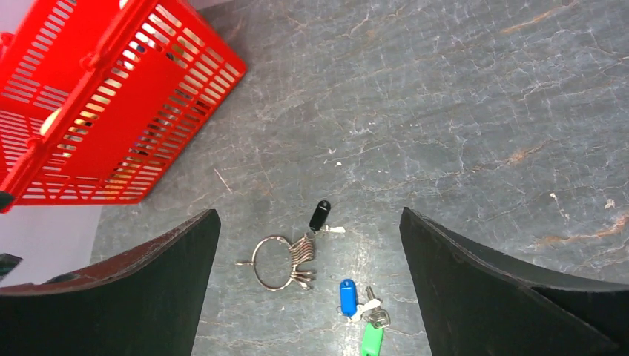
lateral offset of the green-tagged key at pixel column 372, row 339 from the gripper fingers? Give it in centimeters.
=> 7.8 centimeters to the right.
Work out how far the gripper fingertips are from the small silver key at pixel column 378, row 318. Give it in centimeters.
=> About 31.9 centimeters.
Could you estimate how far the green-tagged key at pixel column 372, row 339 is from the camera? Give it in centimeters.
=> About 40.6 centimeters.
How much approach distance remains between the fingertips and the blue-tagged key at pixel column 348, row 287? Give it in centimeters.
=> About 8.0 centimeters.
The blue-tagged key at pixel column 348, row 287 on the left side of the tool? Yes or no?
=> No.
